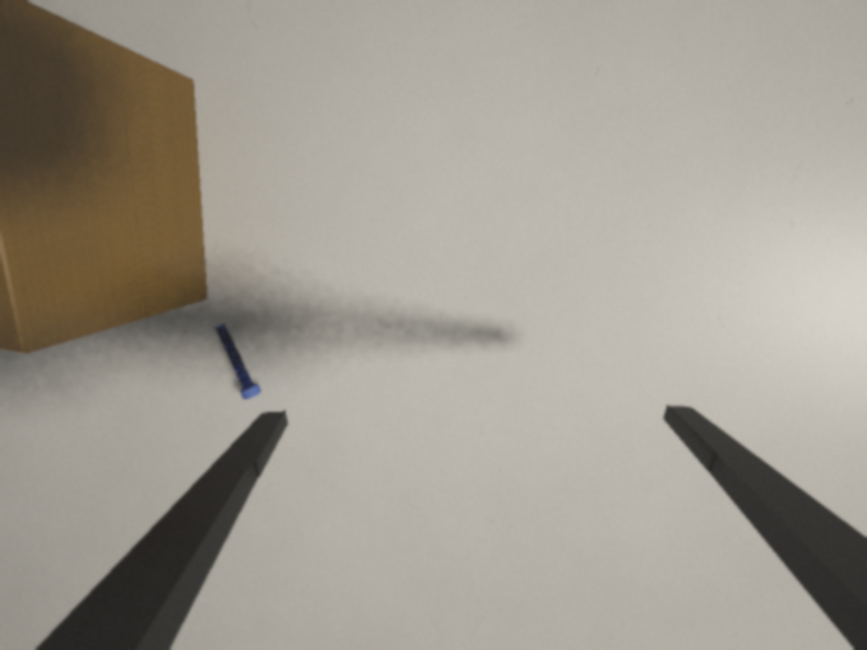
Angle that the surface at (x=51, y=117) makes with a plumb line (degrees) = 0 deg
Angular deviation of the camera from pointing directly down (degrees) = 17 deg
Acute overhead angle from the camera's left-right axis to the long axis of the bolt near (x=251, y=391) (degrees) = 72 deg
